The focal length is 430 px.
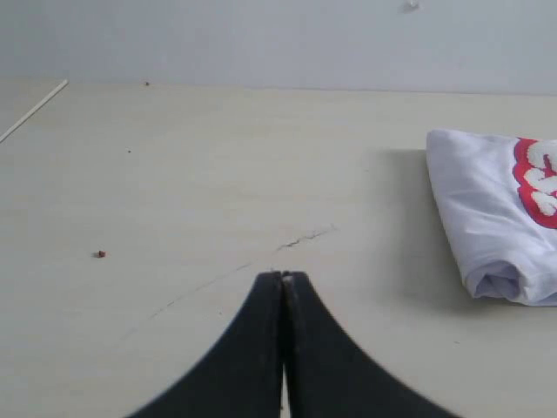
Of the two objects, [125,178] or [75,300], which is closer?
[75,300]

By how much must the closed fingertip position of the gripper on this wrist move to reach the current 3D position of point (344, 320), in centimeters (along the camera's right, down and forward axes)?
(4.8, 6.6, 20.1)

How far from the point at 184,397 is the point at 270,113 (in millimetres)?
548

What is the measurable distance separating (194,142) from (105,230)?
0.562ft

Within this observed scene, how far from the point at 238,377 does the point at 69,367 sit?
0.893ft

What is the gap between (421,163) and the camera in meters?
0.496

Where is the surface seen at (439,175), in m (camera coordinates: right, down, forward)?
(0.161, -0.014, 0.425)

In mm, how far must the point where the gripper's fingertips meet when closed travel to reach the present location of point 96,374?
225

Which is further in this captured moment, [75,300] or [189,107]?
[189,107]

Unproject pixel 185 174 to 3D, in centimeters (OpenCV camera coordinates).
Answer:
(-10.1, -1.7, 47.4)

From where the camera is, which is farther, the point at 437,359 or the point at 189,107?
the point at 189,107

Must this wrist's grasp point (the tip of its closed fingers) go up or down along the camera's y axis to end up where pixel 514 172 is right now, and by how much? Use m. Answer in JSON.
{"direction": "up", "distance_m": 0.048}

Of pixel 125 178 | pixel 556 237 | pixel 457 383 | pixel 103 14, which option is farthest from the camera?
pixel 103 14

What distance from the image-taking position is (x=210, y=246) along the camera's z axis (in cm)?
38.3

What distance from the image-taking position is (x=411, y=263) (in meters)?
0.369

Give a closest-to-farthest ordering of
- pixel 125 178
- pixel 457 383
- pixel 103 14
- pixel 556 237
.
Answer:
pixel 457 383, pixel 556 237, pixel 125 178, pixel 103 14

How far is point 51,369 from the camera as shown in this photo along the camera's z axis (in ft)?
0.944

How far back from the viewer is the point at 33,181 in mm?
460

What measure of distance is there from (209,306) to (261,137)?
26.6 centimetres

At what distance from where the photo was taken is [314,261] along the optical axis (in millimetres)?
369

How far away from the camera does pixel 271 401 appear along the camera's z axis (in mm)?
62

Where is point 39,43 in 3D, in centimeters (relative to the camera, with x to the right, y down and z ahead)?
(-35.0, -21.6, 63.8)

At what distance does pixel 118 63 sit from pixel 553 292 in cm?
61.4

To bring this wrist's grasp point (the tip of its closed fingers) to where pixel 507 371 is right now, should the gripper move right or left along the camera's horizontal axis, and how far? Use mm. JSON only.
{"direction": "right", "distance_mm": 153}

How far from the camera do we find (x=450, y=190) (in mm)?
401

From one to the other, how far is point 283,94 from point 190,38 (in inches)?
6.13

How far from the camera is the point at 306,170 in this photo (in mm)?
482
